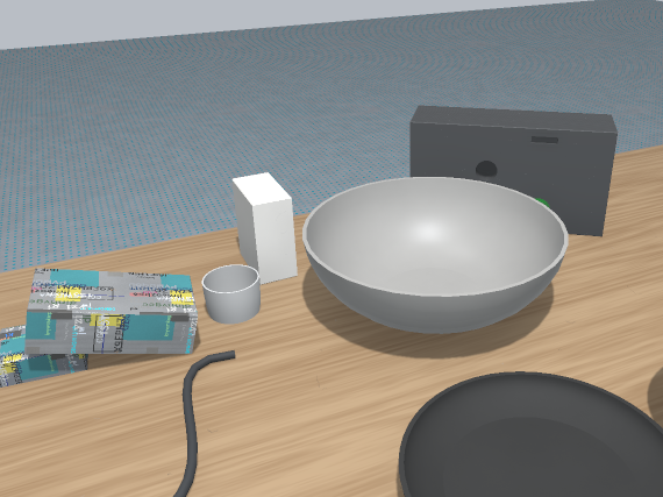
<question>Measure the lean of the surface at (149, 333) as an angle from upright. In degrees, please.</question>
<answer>0</answer>
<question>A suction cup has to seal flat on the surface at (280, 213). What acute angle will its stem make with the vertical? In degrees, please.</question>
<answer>90</answer>
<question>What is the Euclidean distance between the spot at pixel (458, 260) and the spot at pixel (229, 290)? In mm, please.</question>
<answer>193</answer>
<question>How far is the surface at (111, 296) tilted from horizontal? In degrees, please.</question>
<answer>15</answer>
